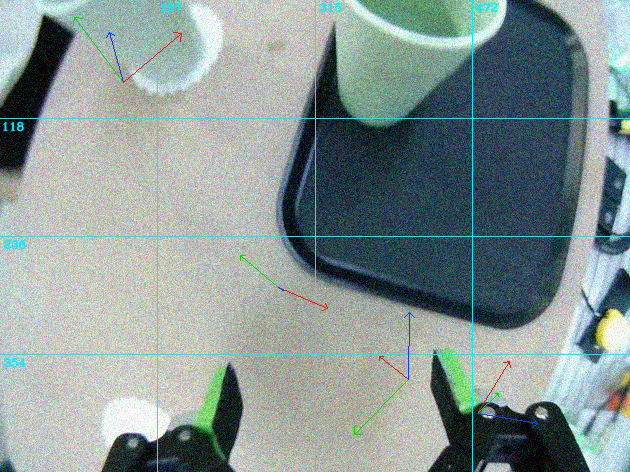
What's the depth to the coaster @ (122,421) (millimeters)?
294 millimeters

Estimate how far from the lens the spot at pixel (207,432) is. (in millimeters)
91 millimeters

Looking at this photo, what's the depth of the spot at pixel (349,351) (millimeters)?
292 millimeters

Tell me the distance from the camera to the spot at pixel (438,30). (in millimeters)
206 millimeters

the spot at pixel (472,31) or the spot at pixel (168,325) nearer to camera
The spot at pixel (472,31)

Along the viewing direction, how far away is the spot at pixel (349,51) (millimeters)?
179 millimeters

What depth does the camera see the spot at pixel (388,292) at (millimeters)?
281 millimeters

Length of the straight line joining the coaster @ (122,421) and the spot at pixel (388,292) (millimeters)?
290 millimeters

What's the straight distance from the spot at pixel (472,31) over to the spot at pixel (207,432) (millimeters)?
224 millimeters

